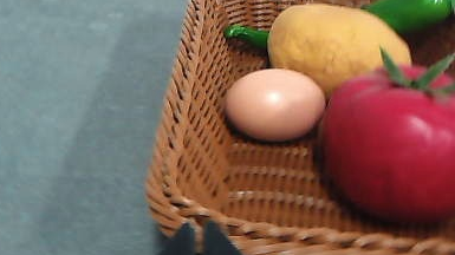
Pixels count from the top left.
lateral offset of the tomato at (405, 144) from the gripper fingers in centimeters? Just the number. Count right as positive.

+9.0

What's the z-distance of the basket at (202, 180) from the camera in centimeters? Just the number.

26.5

Is the green pepper at (416, 6) on the left or right of the gripper as seen in the photo?

right

The gripper tips — how far from the yellow-orange fruit at (336, 44) in centimeters? Just the number.

23.4

How far away along the pointing direction is the tomato at (405, 144) from the gripper fingertips in centimeters? Just the number.

11.1

lateral delta fingertips to the egg at (275, 104)
(in centimeters) Just the number. Positive means right.

+4.3

